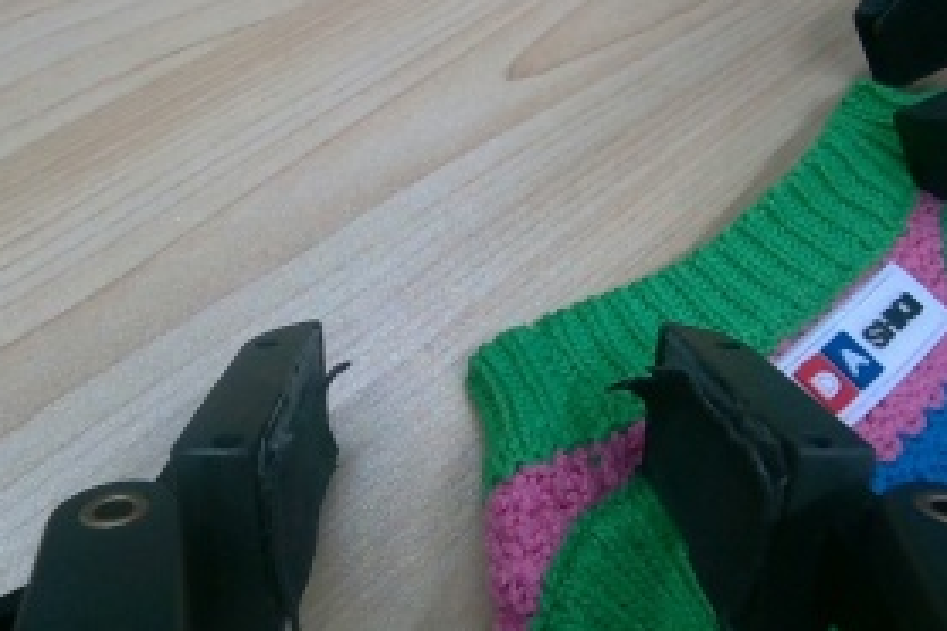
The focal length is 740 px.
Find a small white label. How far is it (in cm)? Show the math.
Position in the image: (850, 361)
Endpoints: (835, 310), (902, 378)
Span in pixels = √((902 − 835)² + (378 − 310)²) = 95 px
Actual span ≈ 1.4 cm
Depth = focal length × actual span ÷ span in pixels = 740 × 1.4 ÷ 95 = 10.9 cm
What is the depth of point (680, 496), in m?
0.086
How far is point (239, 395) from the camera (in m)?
0.081
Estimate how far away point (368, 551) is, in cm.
10.4
